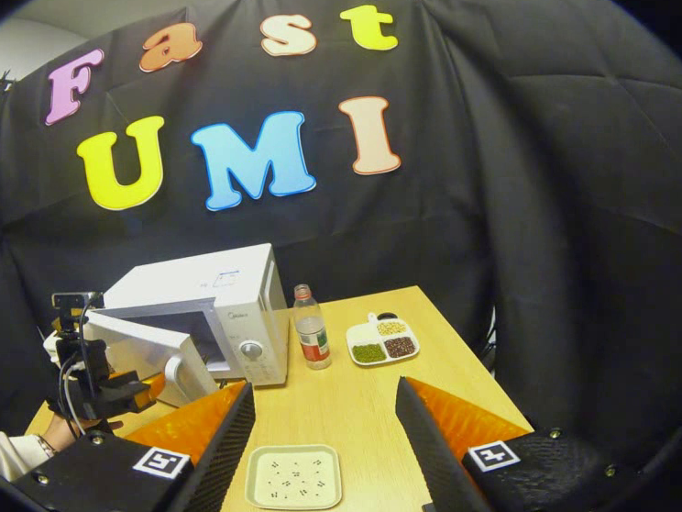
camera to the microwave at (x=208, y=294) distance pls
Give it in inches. 19.0in.
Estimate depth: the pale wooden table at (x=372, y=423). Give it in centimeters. 43.2cm.
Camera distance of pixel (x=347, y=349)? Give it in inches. 25.3in.
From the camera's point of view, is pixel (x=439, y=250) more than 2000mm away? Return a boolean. False
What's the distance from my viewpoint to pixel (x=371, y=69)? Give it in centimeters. 76.5cm.
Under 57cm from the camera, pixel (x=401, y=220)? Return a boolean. False
